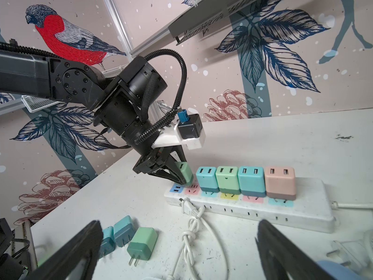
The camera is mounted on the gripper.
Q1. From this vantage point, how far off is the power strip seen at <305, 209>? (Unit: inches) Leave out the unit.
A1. 9.5

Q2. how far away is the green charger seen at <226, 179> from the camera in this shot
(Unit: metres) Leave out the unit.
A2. 0.298

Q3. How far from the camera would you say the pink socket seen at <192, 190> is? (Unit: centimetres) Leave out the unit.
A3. 35.7

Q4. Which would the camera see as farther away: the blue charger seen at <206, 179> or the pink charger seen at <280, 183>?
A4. blue charger

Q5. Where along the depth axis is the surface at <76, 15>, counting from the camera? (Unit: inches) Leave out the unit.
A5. 26.8

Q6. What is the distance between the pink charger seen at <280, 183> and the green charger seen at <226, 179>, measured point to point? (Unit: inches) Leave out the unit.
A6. 3.3

